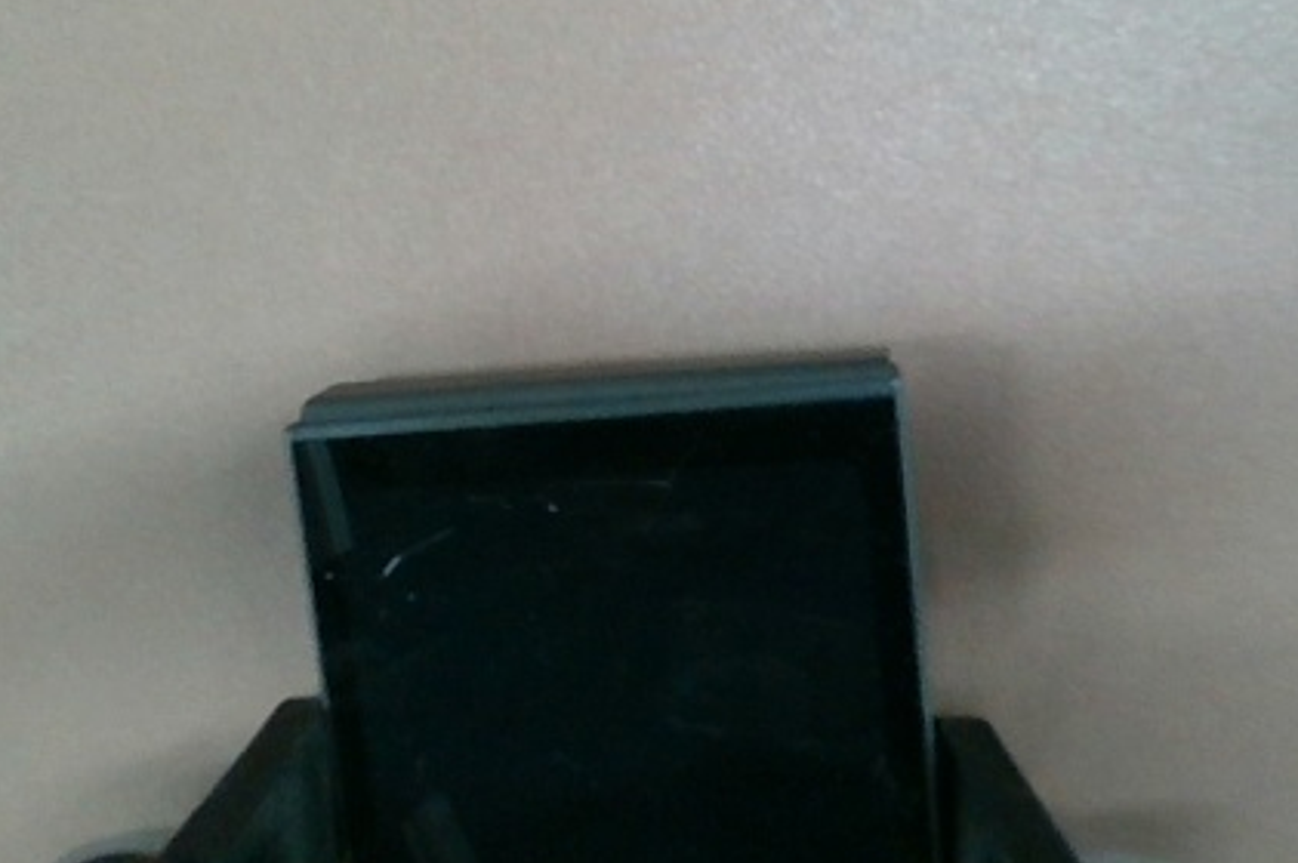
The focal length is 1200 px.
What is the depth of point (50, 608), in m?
0.164
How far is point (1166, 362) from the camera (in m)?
0.142
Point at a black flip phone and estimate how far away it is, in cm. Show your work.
Pixel: (615, 599)
Edge pixels: (337, 735), (924, 696)
Size in pixels = √((924 − 337)² + (735 − 696)²) = 588 px
Real size ≈ 6.7 cm
Depth = focal length × real size / size in pixels = 1200 × 6.7 / 588 = 13.7 cm
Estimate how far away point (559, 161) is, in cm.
15.0
